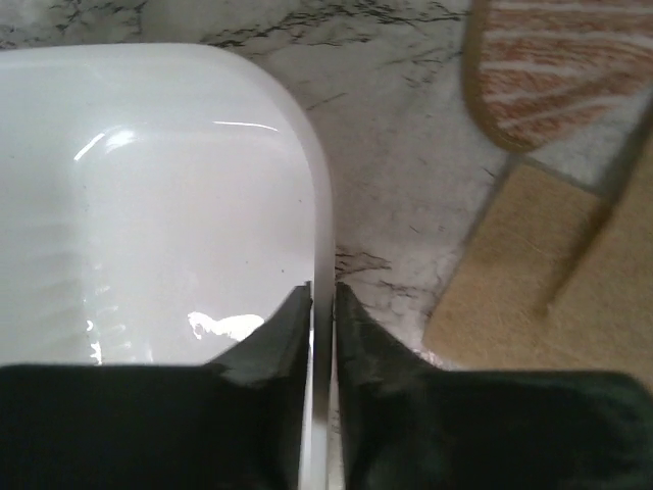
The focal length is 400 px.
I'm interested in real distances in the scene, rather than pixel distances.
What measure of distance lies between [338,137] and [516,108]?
0.080 meters

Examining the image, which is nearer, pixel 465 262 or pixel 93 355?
pixel 465 262

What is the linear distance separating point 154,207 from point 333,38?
4.87 inches

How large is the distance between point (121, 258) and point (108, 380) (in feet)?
0.691

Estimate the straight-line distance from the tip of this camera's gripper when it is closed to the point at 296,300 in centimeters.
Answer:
2.5

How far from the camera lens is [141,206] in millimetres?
212

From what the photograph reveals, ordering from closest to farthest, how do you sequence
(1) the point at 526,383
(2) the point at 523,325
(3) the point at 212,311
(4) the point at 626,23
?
(1) the point at 526,383
(4) the point at 626,23
(2) the point at 523,325
(3) the point at 212,311

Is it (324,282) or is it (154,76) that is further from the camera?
(154,76)

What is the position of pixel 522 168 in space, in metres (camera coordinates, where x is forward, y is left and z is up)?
(0.181, -0.088, 0.036)

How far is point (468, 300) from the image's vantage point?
0.638 feet

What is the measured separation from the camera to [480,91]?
174 millimetres

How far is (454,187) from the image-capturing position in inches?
7.58

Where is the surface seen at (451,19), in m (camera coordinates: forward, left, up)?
(0.178, -0.055, 0.102)

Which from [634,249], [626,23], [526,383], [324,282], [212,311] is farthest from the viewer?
[212,311]

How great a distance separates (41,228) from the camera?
20.6cm

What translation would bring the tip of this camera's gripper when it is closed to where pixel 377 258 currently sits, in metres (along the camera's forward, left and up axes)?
(0.055, -0.030, 0.012)

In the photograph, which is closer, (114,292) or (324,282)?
(324,282)

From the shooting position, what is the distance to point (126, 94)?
7.02 inches

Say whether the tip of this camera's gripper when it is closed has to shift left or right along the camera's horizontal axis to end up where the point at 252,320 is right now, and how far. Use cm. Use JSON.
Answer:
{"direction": "left", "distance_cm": 3.6}

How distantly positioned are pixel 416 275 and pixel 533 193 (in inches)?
2.59

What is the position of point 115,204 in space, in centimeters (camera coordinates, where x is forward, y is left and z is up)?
(21.4, 11.4, 2.3)

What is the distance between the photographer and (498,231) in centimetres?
18.7

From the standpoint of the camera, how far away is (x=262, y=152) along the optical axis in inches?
7.89

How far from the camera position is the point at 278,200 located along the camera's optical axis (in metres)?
0.204

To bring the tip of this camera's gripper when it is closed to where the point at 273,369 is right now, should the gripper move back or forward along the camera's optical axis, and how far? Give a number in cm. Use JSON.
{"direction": "back", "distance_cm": 7.4}

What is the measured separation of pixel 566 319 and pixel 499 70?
0.113 m

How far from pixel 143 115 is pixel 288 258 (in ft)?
0.330
